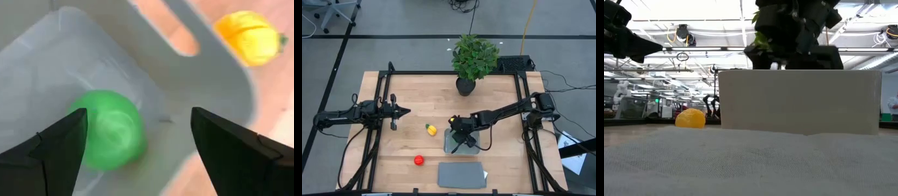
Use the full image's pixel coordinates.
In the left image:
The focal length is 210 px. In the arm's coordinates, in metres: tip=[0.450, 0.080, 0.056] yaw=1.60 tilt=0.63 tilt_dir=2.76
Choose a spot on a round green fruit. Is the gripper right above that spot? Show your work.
Round green fruit: pixel (107, 129)
Spot straight below the gripper: (126, 117)
Offset right in the picture ~ -0.012 m
Offset up in the picture ~ -0.007 m
Picture right, in the arm's axes = (cos(yaw), sin(yaw)) = (cos(1.60), sin(1.60)) = (-0.029, 1.000)
Picture up, in the arm's axes = (-sin(yaw), cos(yaw)) = (-1.000, -0.029)
Move = offset right * picture right + offset up * picture up = -0.012 * (-0.029, 1.000) + (-0.007) * (-1.000, -0.029) = (0.007, -0.012) m
New position = tip + move = (0.450, 0.080) + (0.007, -0.012) = (0.457, 0.068) m
Length of the move = sqrt(0.007**2 + (-0.012)**2) = 0.014 m
Lined up (within 0.02 m)? 0.014 < 0.02, so yes
